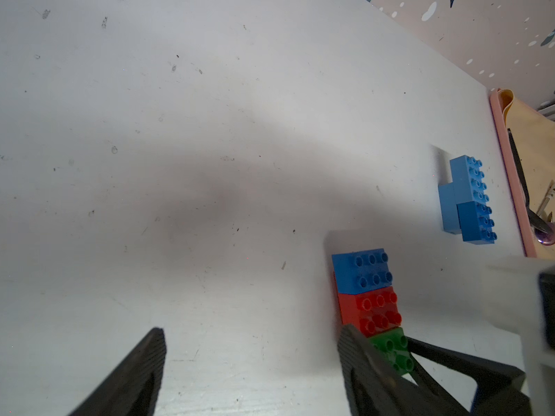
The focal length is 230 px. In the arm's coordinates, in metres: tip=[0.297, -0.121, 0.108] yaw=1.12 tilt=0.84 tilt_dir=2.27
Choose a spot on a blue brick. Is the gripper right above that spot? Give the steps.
Blue brick: pixel (363, 275)
Where the gripper would land: (197, 306)
Offset right in the picture ≈ 0.138 m
Offset up in the picture ≈ 0.022 m
Picture right, in the arm's axes = (cos(yaw), sin(yaw)) = (cos(1.12), sin(1.12)) = (0.436, 0.900)
Picture up, in the arm's axes = (-sin(yaw), cos(yaw)) = (-0.900, 0.436)
Move = offset right × picture right + offset up × picture up = 0.138 × (0.436, 0.900) + 0.022 × (-0.900, 0.436) = (0.040, 0.134) m
New position = tip + move = (0.297, -0.121) + (0.040, 0.134) = (0.337, 0.013) m
Length of the move = √(0.040² + 0.134²) = 0.140 m
Lined up (within 0.02 m)? 0.140 ≥ 0.02, so no
